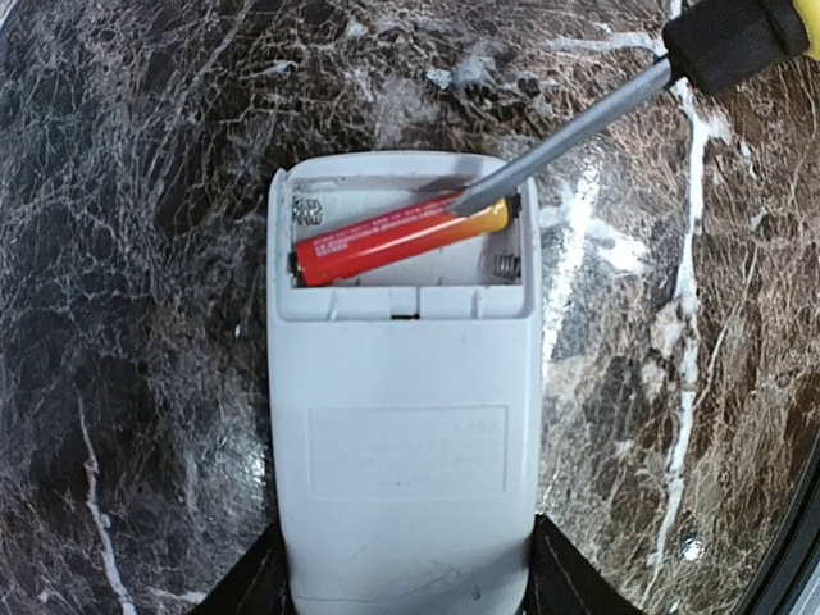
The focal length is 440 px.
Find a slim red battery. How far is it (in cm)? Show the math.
Position in the image: (417, 229)
Edge pixels: (291, 270), (511, 200)
Span in the image = sqrt((511 - 291)^2 + (270 - 200)^2) = 231 px
Physical span ≈ 4.8 cm
Distance from the camera = focal length * physical span / span in the image = 440 * 4.8 / 231 = 9.1 cm
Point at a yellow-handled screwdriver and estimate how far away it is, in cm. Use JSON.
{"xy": [721, 41], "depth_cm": 3.7}
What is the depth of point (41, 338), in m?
0.09
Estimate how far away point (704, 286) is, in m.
0.10
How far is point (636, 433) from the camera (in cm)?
10.4
